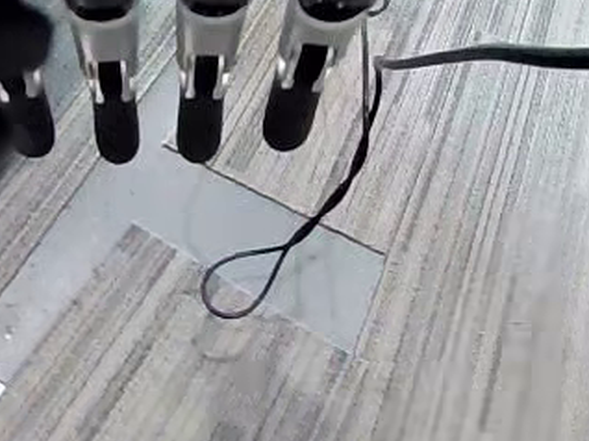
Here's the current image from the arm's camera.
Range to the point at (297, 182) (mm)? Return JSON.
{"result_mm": 742}
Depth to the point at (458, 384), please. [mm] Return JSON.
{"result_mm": 666}
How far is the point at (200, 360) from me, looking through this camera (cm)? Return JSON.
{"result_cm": 59.3}
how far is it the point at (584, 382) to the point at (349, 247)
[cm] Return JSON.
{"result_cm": 30.2}
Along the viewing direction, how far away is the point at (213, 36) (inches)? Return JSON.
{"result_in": 6.3}
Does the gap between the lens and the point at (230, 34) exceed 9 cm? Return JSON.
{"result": true}
